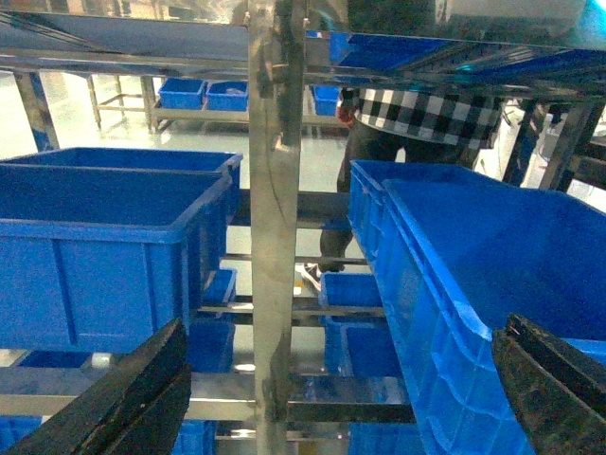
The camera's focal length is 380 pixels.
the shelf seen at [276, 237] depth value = 320 millimetres
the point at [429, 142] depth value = 1193 millimetres
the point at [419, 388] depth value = 398 millimetres
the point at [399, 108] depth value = 1097 millimetres
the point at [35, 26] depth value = 327 millimetres
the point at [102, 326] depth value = 463 millimetres
